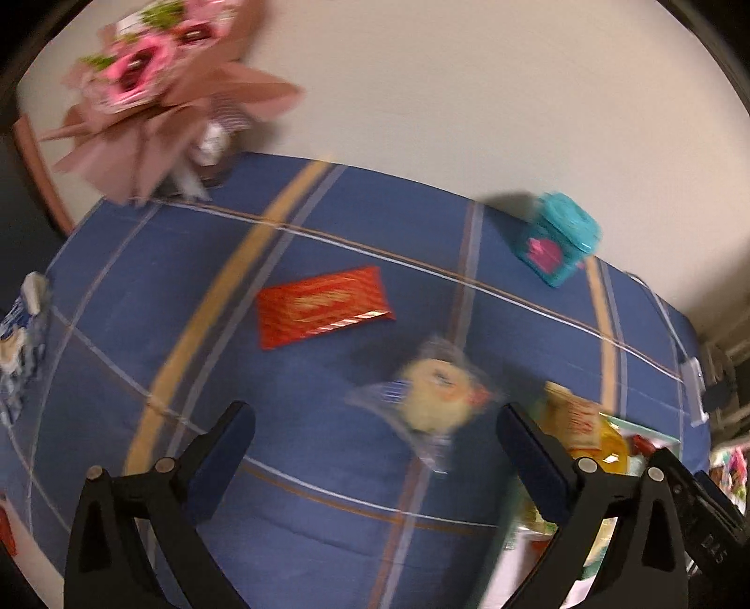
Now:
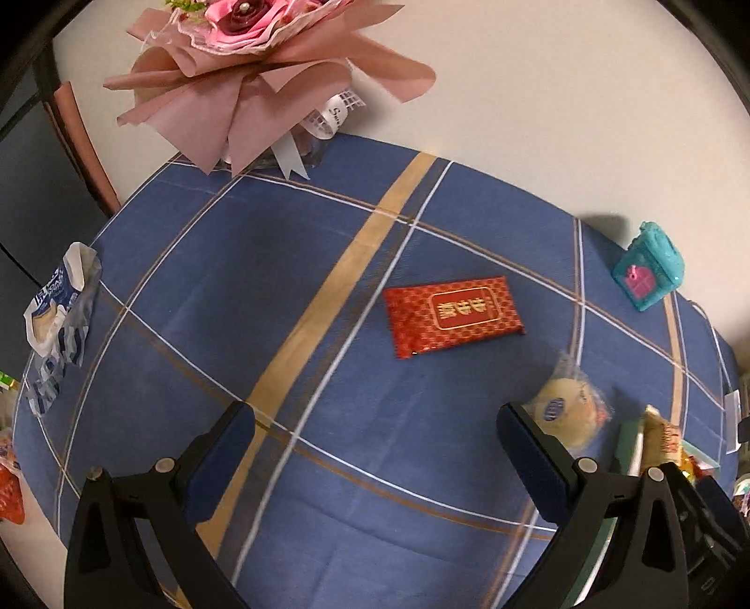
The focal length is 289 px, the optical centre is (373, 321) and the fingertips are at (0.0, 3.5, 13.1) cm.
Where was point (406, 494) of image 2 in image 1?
[277, 476]
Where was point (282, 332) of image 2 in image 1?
[175, 335]
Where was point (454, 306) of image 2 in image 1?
[315, 299]
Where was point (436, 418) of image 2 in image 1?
[295, 403]
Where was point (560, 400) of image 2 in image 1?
[407, 380]
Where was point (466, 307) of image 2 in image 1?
[328, 299]
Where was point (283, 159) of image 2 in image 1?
[187, 185]
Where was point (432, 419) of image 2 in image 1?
[291, 405]
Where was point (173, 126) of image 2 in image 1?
[92, 171]
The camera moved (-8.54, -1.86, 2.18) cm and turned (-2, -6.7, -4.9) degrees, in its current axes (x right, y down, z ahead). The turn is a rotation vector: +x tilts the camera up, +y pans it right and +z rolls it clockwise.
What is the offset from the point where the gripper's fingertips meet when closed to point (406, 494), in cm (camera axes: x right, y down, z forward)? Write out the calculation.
Match in image 1: (277, 476)
Lens distortion: too large to triangulate
Depth by eye: about 17.4 cm
Right of the camera: about 2.3 cm
Down from the camera: about 12.0 cm
Offset = (right, down, depth) - fingertips = (2.3, 12.0, 17.4) - (0.0, 3.5, 13.1) = (2.3, 8.5, 4.3) cm
Between the fingers? no
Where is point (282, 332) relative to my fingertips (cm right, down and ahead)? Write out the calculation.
Match in image 1: (175, 335)
Lens distortion: too large to triangulate
Depth by eye: about 22.2 cm
Right of the camera: about -7.2 cm
Down from the camera: about 0.8 cm
Offset = (right, down, depth) - fingertips = (-7.2, 0.8, 22.2) - (0.0, 3.5, 13.1) = (-7.2, -2.7, 9.1) cm
Between the fingers? no
